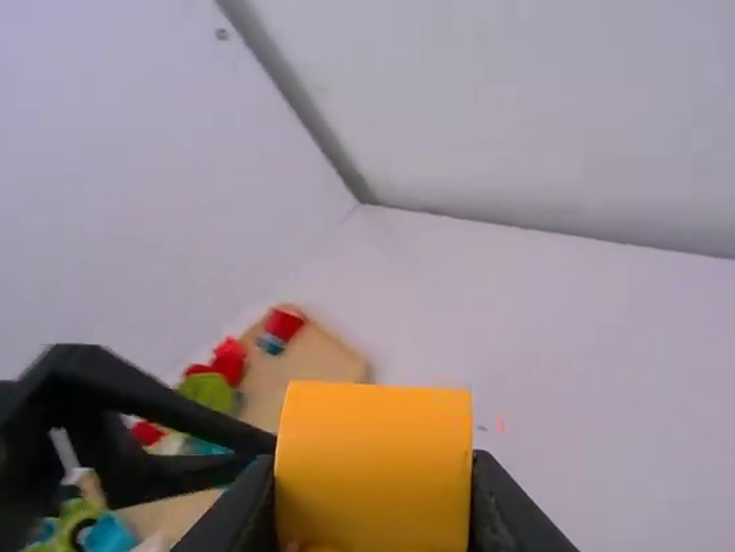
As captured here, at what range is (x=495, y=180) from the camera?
0.529 meters

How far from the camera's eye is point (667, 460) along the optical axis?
0.256 meters

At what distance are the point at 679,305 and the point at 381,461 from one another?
1.014 ft

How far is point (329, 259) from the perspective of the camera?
2.424 feet

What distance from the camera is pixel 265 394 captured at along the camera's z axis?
0.535 metres

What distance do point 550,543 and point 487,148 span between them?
47.7cm

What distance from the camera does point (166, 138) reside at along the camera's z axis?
69.6 centimetres

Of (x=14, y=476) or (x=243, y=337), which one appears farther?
(x=243, y=337)

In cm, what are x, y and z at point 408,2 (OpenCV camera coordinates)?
(3.4, -23.0, 44.9)

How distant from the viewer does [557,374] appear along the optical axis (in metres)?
0.339

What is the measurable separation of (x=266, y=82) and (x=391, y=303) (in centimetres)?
40.1

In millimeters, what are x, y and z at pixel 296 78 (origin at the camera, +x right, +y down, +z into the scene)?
(-99, -277, 752)

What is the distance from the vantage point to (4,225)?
62.5 centimetres

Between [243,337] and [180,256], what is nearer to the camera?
[243,337]

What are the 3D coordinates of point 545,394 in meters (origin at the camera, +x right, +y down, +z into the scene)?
(0.111, 0.074, 0.331)

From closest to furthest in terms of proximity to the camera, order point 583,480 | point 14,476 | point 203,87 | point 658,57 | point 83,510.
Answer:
point 14,476, point 583,480, point 658,57, point 83,510, point 203,87

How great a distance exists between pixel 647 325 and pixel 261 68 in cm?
61.3

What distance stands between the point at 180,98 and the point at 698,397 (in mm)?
664

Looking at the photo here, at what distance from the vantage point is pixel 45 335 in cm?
66.2

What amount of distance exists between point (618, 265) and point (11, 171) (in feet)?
2.146

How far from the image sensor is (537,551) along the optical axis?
60 millimetres

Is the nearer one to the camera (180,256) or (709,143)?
(709,143)

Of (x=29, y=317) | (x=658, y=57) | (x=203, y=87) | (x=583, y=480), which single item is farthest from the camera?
(x=203, y=87)
